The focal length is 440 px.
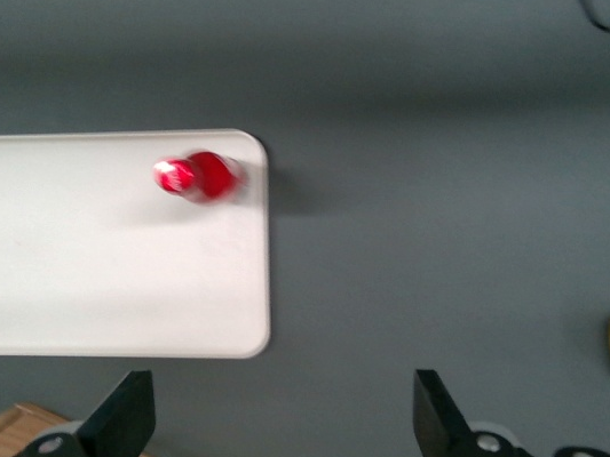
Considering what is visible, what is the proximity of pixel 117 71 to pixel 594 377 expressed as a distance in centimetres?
67.3

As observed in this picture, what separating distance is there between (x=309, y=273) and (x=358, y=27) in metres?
0.29

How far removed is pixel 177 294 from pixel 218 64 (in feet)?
0.90

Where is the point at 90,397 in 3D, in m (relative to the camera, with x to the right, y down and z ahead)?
(-0.264, 0.209, 0.541)

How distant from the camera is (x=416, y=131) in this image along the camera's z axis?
50.7cm

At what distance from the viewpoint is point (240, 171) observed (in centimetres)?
51.2

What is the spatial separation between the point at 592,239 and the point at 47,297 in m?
0.65

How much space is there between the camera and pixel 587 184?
507 mm

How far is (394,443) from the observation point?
0.54 m

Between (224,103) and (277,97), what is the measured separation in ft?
0.20

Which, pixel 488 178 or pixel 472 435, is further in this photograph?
pixel 488 178

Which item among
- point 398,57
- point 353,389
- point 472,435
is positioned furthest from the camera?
point 353,389

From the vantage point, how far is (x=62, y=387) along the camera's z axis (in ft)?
1.77

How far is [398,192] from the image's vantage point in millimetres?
513

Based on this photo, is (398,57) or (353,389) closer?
(398,57)

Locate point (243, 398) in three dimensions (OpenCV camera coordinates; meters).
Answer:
(-0.075, 0.207, 0.536)

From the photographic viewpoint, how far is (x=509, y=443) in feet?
0.31

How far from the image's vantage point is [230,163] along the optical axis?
0.51 metres

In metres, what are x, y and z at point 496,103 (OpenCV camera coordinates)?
(0.219, -0.144, 0.502)

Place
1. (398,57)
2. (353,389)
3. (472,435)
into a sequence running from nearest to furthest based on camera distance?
(472,435) → (398,57) → (353,389)

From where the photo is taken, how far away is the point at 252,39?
19.77 inches

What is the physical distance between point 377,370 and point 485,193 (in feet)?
0.81

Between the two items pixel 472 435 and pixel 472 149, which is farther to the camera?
pixel 472 149
